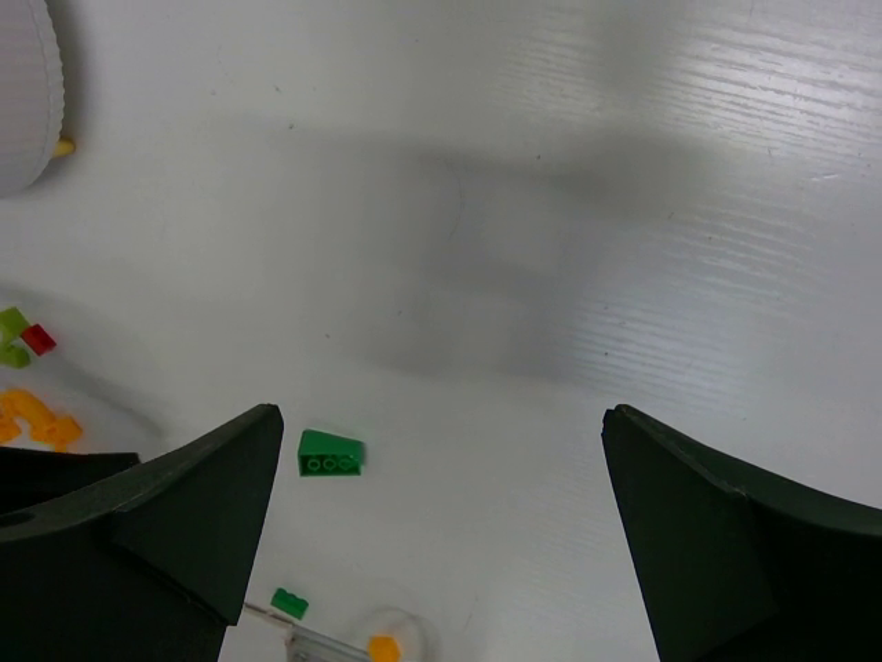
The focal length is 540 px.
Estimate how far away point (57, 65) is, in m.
0.221
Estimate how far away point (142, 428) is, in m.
0.332
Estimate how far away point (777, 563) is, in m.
0.072
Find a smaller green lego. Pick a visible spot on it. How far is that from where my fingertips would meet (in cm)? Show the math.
Where the fingertips would meet: at (440, 416), depth ≈ 14.9 cm
Smaller green lego: at (283, 600), depth ≈ 36.1 cm
Ahead = object depth - fingertip depth = 36.1 - 14.9 = 21.2 cm
Right of the fingertips ≈ -11.0 cm
Down from the fingertips ≈ 15.5 cm
Total distance = sqrt(ahead^2 + right^2 + down^2) = sqrt(21.2^2 + (-11.0)^2 + 15.5^2) = 28.5 cm
